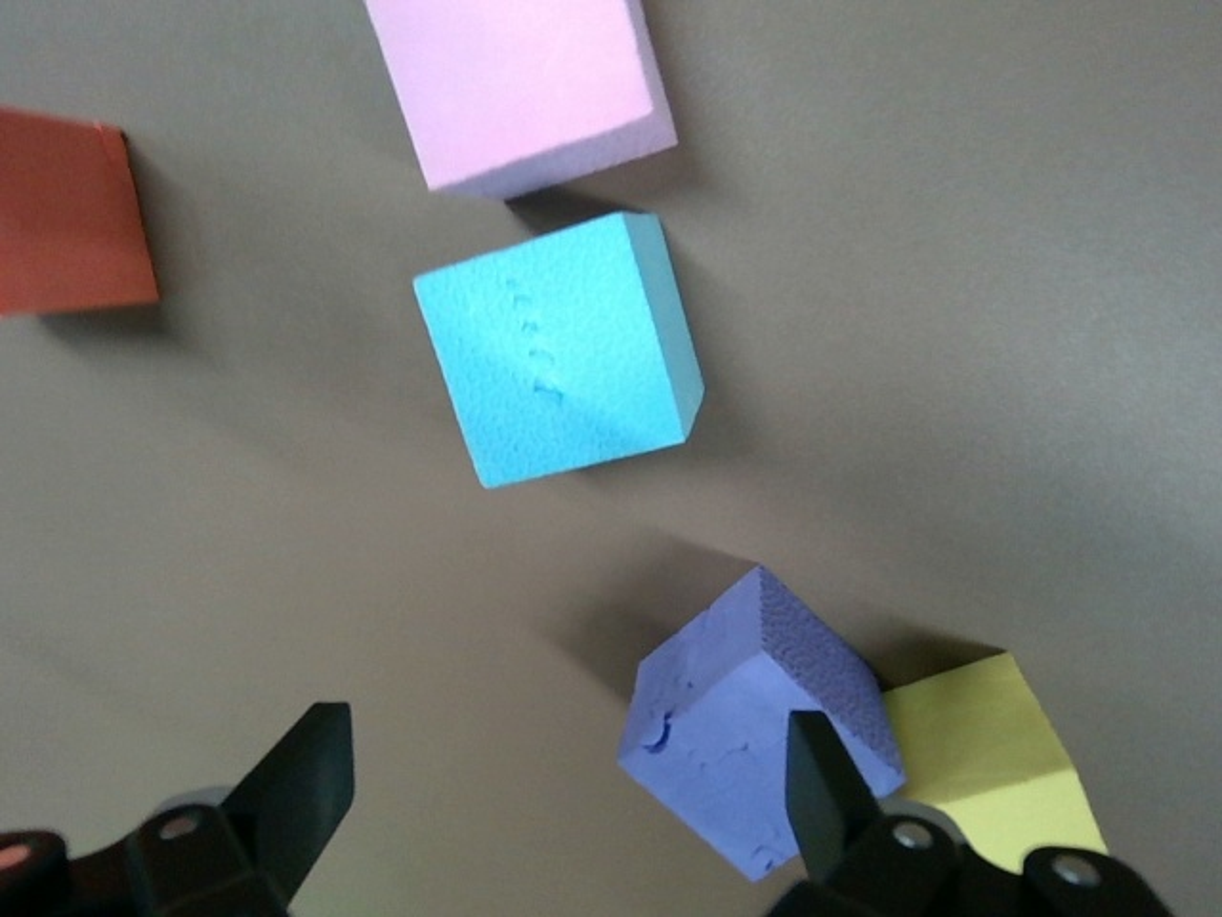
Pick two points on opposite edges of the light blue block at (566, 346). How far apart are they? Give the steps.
True size ≈ 5.9 cm
Edges: (531, 238), (603, 460)
Apparent size = √((603 - 531)² + (460 - 238)²) = 233 px
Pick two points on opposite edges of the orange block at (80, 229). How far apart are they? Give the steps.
True size ≈ 6.2 cm
Edges: (80, 121), (80, 310)
Apparent size = 310 - 121 = 189 px
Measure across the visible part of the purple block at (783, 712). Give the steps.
True size ≈ 8.4 cm
Edges: (668, 809), (855, 653)
Apparent size = √((855 - 668)² + (809 - 653)²) = 244 px
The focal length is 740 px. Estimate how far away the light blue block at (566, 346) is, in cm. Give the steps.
Depth = focal length × true size / apparent size = 740 × 5.9 / 233 = 18.7 cm
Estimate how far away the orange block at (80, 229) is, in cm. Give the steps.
Depth = focal length × true size / apparent size = 740 × 6.2 / 189 = 24.3 cm
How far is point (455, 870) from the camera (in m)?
0.333
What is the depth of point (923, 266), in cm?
22.6
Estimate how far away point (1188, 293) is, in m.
0.216
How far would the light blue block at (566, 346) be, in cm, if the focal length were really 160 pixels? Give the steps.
Depth = focal length × true size / apparent size = 160 × 5.9 / 233 = 4.1 cm
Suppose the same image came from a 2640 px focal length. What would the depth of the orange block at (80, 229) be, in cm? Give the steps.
Depth = focal length × true size / apparent size = 2640 × 6.2 / 189 = 86.6 cm
